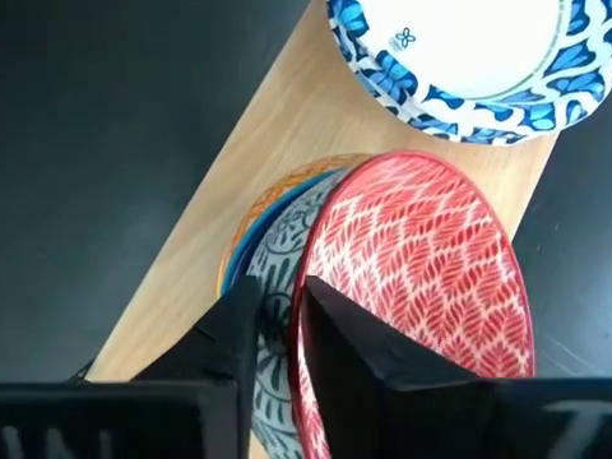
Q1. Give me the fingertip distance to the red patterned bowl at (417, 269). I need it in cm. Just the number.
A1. 7.2

